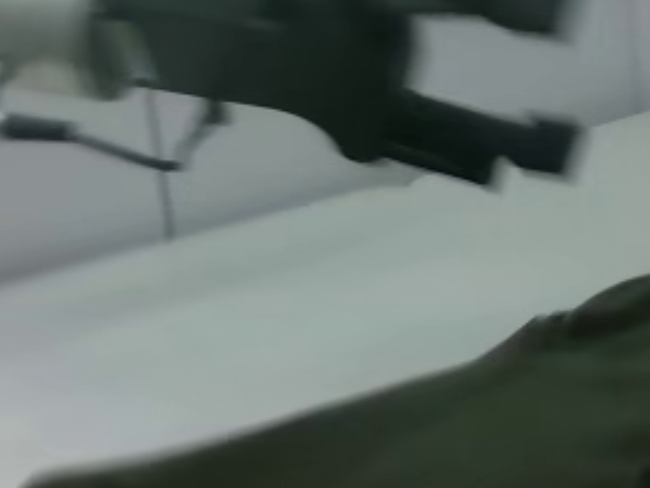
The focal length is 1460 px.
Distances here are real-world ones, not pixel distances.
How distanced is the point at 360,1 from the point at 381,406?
0.198 m

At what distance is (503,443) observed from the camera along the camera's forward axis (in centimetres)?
56.4

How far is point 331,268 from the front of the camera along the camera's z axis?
0.831m

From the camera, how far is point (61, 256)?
0.943 m

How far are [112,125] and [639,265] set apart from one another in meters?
0.361

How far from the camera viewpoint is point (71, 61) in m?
0.482

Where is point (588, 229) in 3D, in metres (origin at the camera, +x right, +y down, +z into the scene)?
(0.148, -0.008, 0.830)

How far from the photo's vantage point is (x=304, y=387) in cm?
66.7

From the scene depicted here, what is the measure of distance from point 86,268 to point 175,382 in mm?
231

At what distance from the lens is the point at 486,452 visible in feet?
1.834

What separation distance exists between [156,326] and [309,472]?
242mm

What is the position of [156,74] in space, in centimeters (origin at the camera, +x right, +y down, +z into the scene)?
(-5.6, -5.7, 48.7)

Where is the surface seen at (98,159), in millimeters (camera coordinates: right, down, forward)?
(-146, -55, 941)

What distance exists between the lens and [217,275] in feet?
2.793

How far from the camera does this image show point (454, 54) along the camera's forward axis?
104.4 centimetres

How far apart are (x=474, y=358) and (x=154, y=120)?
0.392 meters

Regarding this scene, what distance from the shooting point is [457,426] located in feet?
1.911
